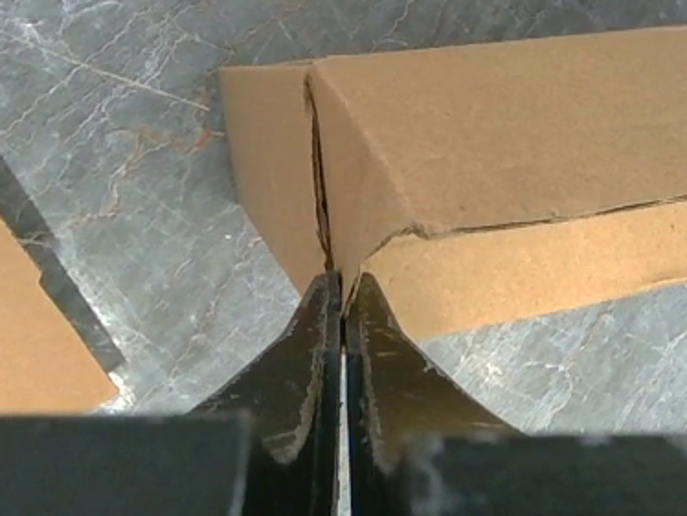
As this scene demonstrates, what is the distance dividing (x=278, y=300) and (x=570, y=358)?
0.158 m

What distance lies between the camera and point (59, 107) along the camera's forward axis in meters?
0.299

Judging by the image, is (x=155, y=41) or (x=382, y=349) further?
(x=155, y=41)

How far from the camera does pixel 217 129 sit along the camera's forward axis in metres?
0.316

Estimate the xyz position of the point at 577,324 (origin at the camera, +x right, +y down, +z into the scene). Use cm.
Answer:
(12.2, 3.4, 37.8)

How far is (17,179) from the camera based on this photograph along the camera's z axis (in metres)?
0.300

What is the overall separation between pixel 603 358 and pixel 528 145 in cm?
26.3

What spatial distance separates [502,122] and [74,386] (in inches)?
8.67

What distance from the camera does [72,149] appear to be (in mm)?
303

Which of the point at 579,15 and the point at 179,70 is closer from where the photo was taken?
the point at 179,70

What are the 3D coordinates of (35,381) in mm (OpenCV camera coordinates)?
(-126, 50, 302)

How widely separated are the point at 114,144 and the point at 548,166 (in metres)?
0.214

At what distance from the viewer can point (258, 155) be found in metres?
0.255

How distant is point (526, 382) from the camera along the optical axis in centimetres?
37.6

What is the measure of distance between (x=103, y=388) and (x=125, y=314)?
0.034 metres

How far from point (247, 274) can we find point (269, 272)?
0.033ft

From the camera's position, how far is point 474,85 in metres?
0.177

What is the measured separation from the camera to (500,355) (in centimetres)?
36.9

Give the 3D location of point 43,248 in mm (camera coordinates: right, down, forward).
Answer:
(-127, -4, 307)

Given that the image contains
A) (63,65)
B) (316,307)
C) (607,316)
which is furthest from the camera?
(607,316)

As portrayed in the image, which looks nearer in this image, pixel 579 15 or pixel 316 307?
pixel 316 307

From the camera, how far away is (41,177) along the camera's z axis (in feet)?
0.991

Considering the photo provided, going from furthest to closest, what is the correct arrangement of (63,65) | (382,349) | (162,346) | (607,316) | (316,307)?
(607,316), (162,346), (63,65), (316,307), (382,349)
